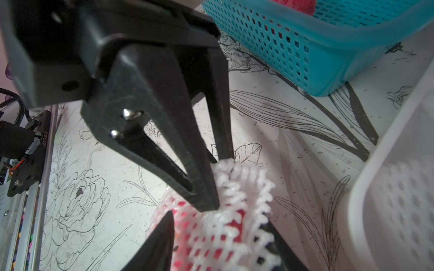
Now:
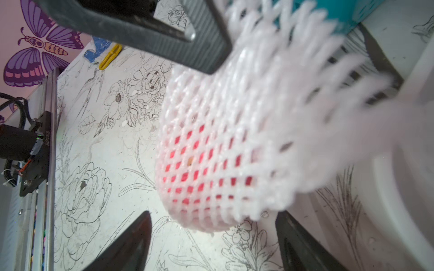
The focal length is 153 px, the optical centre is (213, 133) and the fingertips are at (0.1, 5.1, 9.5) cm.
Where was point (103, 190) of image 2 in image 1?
[101, 200]
